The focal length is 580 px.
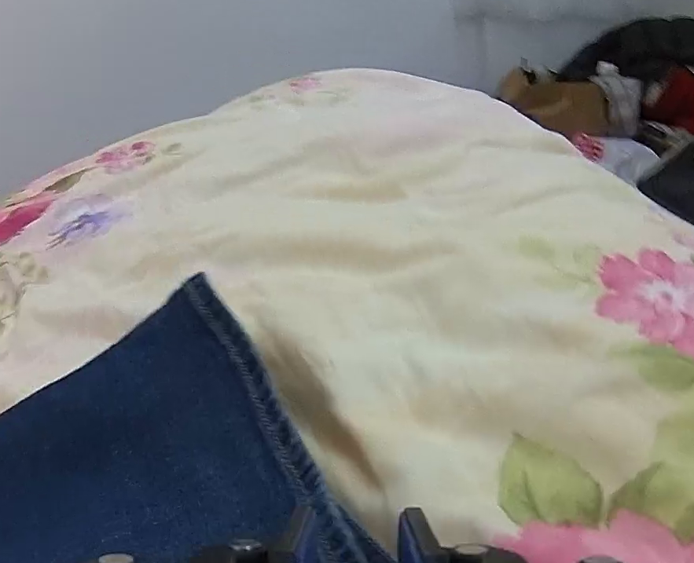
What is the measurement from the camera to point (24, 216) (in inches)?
21.48

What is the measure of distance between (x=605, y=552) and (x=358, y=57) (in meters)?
1.80

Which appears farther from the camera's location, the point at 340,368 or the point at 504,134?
the point at 504,134

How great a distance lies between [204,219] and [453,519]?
1.021ft

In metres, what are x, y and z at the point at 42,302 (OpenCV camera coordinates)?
(-0.230, 0.009, 0.405)

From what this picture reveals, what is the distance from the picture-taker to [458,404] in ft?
0.81

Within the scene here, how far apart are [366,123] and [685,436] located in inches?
15.92

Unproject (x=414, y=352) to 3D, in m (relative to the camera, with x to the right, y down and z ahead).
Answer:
(0.032, 0.034, 0.278)

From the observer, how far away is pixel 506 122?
0.49 m

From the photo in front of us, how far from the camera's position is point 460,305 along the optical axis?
0.29 metres

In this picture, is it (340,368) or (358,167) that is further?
(358,167)

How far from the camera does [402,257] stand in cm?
34.2

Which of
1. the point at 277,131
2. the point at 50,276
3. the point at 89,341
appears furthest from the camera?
the point at 277,131

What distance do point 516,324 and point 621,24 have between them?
6.529ft

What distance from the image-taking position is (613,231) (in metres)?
0.31

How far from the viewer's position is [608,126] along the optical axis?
5.590 ft

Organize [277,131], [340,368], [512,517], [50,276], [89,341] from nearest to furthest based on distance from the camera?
[512,517]
[340,368]
[89,341]
[50,276]
[277,131]

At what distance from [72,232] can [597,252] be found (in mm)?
421

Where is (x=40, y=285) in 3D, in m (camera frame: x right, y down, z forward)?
(-0.244, -0.005, 0.426)

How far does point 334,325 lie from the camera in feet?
1.00

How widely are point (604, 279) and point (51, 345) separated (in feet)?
1.12

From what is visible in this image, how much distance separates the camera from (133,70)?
1570 mm

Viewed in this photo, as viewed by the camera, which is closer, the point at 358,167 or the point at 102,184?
the point at 358,167
